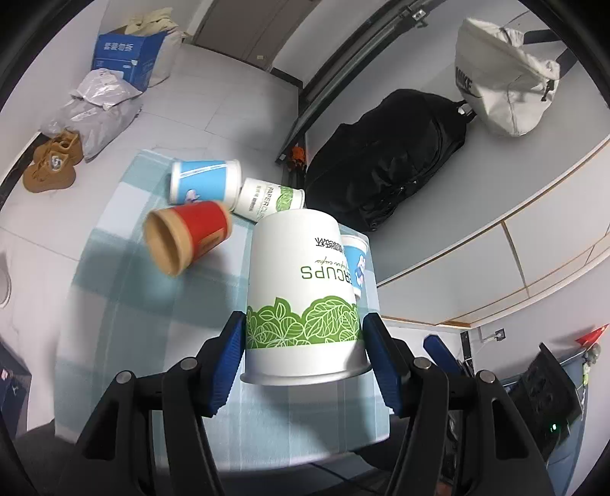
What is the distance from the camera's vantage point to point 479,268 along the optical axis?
1.672 feet

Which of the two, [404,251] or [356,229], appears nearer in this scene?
[404,251]

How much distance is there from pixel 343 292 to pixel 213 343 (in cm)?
6.0

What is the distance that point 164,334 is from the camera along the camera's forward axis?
197 mm

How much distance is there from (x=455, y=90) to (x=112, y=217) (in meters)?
0.819

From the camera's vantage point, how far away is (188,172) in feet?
0.765

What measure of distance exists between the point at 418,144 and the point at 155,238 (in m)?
0.470

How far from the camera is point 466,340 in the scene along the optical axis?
1.497 metres

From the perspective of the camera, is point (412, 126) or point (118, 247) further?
point (412, 126)

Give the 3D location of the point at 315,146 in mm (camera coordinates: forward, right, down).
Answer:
(1107, 59, -582)

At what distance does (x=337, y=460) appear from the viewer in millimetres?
221

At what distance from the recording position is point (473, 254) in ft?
1.458

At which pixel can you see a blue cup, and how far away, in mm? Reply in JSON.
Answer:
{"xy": [204, 185], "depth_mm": 245}

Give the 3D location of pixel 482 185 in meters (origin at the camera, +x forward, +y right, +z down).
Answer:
(0.357, 0.362, -0.150)

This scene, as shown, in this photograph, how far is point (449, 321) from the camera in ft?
3.674

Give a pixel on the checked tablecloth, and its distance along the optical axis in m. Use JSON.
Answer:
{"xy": [153, 305], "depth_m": 0.201}

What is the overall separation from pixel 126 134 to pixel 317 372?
1116mm

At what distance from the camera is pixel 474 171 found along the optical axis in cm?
37.5

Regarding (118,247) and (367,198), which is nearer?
(118,247)
